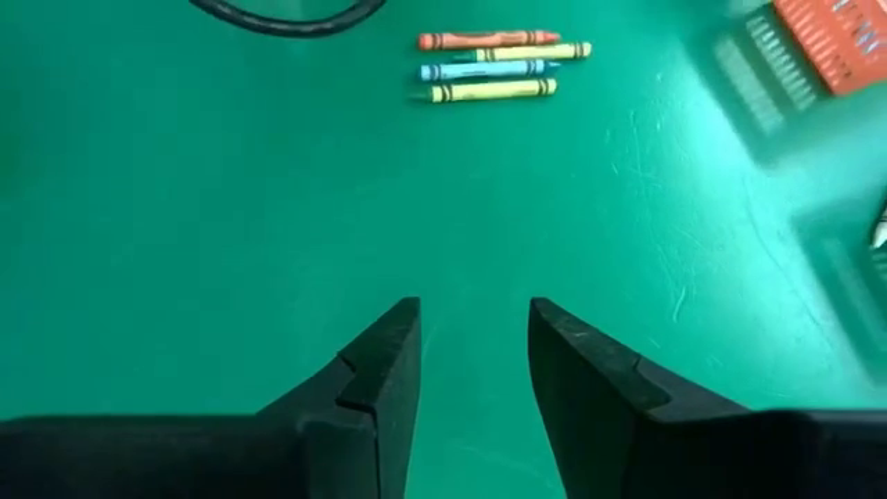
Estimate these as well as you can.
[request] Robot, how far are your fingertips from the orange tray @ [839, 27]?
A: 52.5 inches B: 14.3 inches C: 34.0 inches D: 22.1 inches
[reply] B
